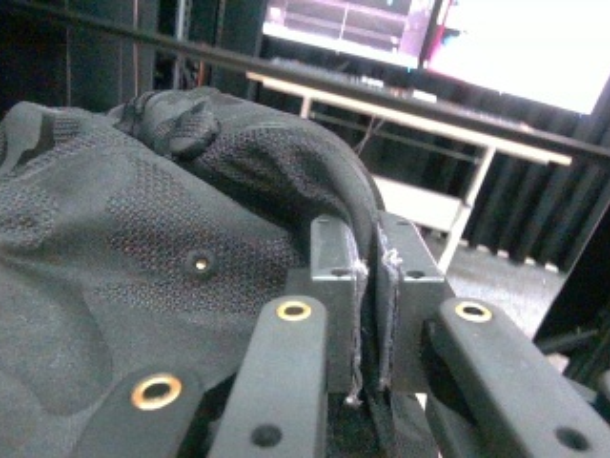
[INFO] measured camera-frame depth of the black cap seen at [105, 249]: 0.4 ft
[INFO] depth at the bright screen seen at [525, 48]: 4.7 ft
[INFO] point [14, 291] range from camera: 0.4 ft
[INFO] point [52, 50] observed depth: 4.4 ft
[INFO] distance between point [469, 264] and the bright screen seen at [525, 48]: 3.4 ft
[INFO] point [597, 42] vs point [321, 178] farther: point [597, 42]
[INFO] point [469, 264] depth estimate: 6.8 ft
